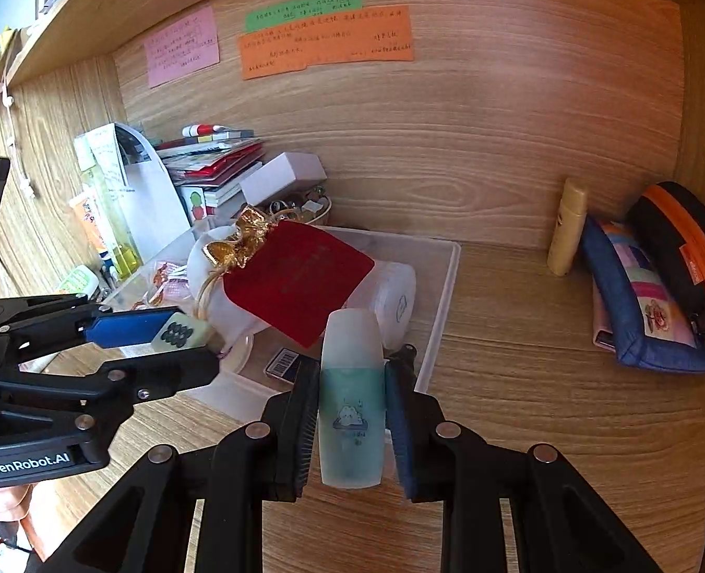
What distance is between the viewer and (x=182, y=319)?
146mm

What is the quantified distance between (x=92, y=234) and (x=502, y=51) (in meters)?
0.578

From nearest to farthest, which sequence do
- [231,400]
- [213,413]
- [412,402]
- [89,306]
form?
[412,402]
[89,306]
[231,400]
[213,413]

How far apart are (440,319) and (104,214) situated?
0.399 metres

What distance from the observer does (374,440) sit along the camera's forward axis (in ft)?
0.341

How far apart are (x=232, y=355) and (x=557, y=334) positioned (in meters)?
0.271

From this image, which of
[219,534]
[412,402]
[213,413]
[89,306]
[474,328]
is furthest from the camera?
[474,328]

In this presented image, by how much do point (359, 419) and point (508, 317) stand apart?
21.2cm

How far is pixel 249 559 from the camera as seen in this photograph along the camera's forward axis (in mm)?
40

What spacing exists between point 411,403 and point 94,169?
0.421 metres

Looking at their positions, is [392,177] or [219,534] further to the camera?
[392,177]

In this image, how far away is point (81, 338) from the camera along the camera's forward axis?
0.118 m

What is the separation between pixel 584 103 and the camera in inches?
8.80

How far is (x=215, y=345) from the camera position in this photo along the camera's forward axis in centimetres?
13.8

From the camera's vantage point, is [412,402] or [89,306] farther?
[89,306]

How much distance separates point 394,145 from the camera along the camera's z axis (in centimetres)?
32.9

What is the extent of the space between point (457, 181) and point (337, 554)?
1.159ft

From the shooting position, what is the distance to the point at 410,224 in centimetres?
38.0

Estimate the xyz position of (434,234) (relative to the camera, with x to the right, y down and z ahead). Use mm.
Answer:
(99, -63, 377)

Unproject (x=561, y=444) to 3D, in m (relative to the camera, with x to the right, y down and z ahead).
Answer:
(0.141, 0.106, 0.165)

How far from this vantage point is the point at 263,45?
0.948ft

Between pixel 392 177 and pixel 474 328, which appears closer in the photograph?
pixel 474 328

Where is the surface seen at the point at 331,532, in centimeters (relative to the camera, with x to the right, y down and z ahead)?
(-1.2, 14.0, 14.5)
